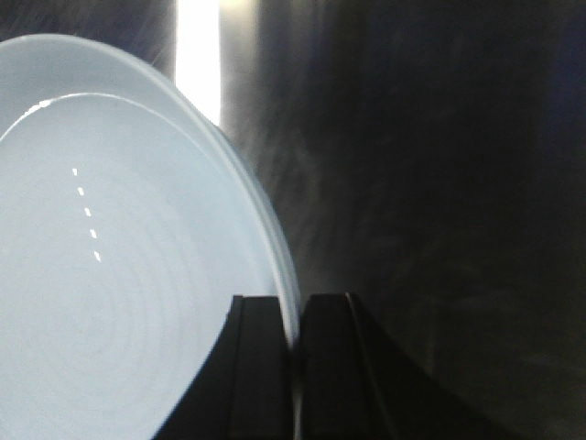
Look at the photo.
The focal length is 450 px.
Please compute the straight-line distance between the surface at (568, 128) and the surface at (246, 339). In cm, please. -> 20.4
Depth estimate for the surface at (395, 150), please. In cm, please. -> 24.1
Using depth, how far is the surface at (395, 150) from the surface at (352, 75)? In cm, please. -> 5.6
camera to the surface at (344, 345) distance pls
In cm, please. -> 9.0
